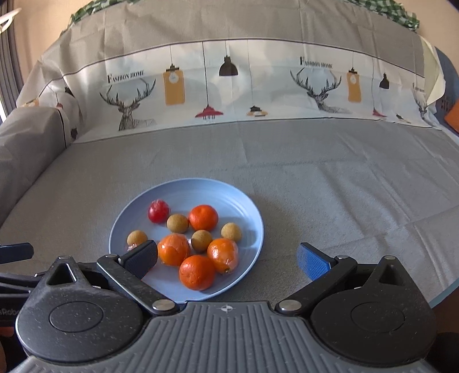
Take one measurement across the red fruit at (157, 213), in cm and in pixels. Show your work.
Real span: about 3.3 cm
Edge pixels: (155, 223), (162, 200)
Span in pixels = sqrt((162 - 155)^2 + (223 - 200)^2) = 24 px
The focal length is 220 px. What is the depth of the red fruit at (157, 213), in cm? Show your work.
Distance = focal length * real span / span in pixels = 220 * 3.3 / 24 = 30.2 cm
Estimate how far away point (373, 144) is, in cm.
45.0
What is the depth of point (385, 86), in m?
0.587
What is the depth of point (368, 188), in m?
0.332
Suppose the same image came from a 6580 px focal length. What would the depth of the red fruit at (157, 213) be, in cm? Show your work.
Distance = focal length * real span / span in pixels = 6580 * 3.3 / 24 = 904.8 cm
